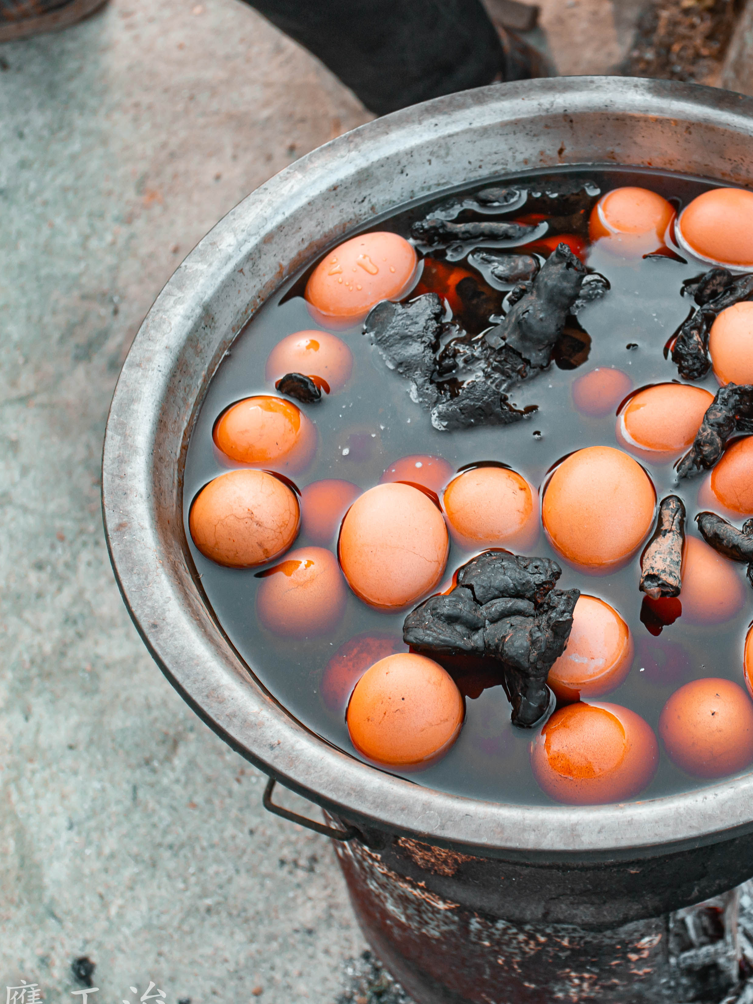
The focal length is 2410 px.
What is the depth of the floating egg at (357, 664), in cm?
93.9
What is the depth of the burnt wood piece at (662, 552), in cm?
94.9
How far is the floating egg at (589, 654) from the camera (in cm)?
93.3
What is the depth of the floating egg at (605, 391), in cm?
100.4
